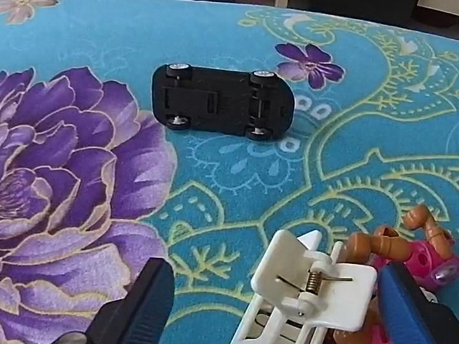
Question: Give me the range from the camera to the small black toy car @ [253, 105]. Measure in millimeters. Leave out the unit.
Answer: 196

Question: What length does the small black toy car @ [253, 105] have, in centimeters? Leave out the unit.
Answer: 7.4

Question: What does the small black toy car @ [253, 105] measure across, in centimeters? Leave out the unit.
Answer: 3.2

